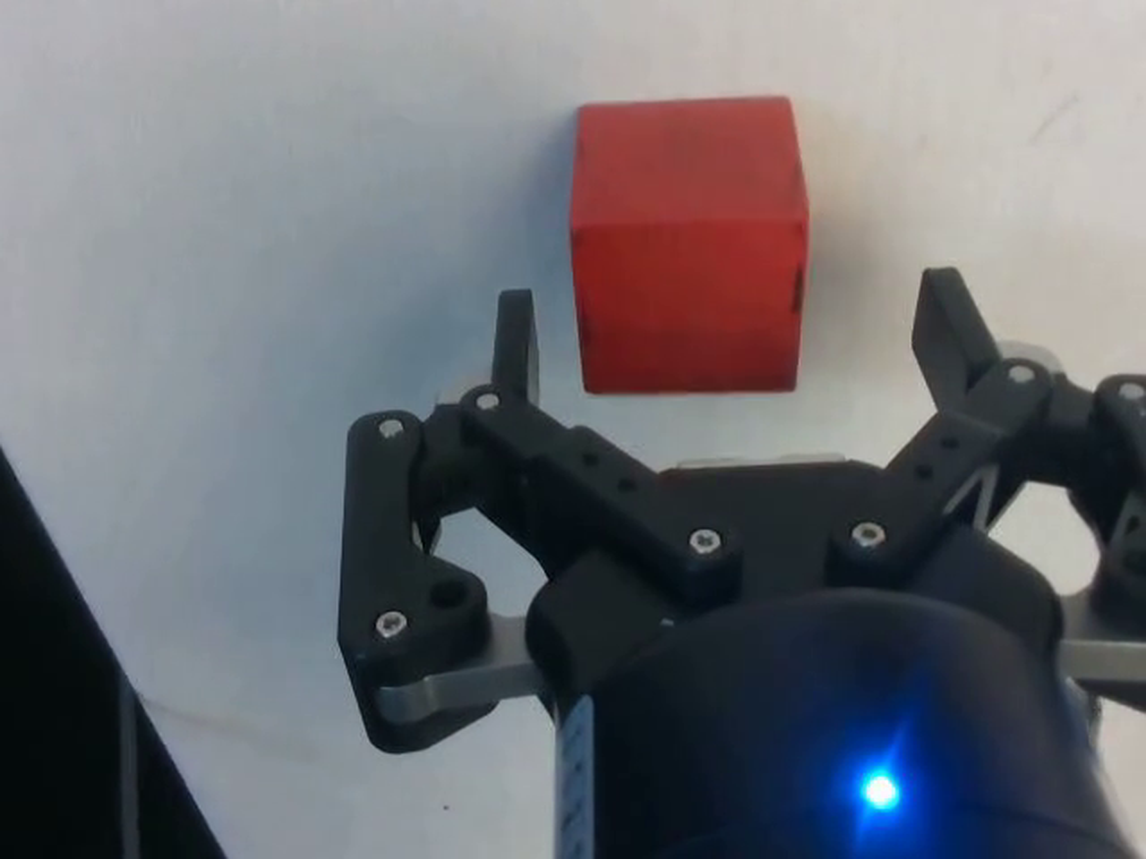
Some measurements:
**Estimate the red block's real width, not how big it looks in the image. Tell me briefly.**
Looks like 2.0 inches.

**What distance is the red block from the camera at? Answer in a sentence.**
It's about 9.0 inches away.

